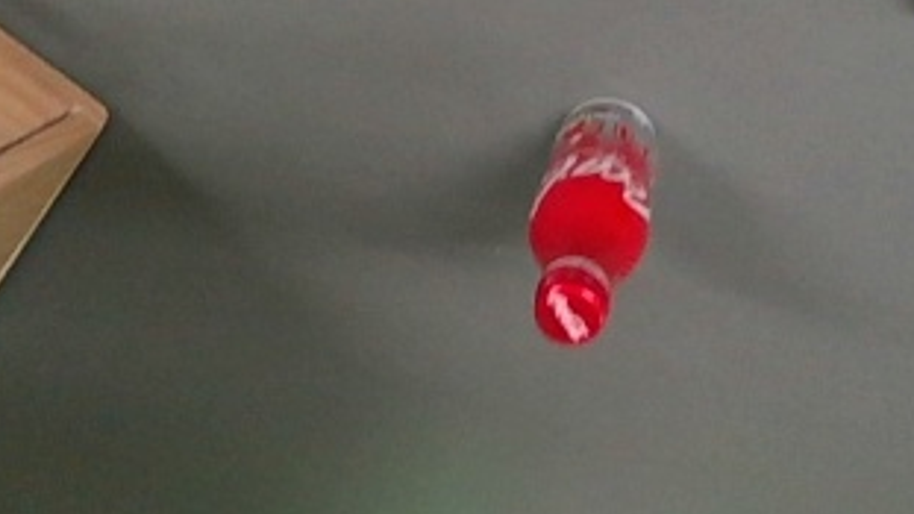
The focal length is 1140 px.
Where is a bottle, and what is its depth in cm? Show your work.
Location: (592, 198)
Opposite edges: (530, 218), (647, 227)
Apparent span = √((647 - 530)² + (227 - 218)²) = 117 px
Physical span ≈ 4.9 cm
Depth = focal length · physical span / apparent span = 1140 · 4.9 / 117 = 47.7 cm
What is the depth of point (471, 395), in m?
0.647
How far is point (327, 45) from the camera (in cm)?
57.8
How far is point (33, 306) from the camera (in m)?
0.647
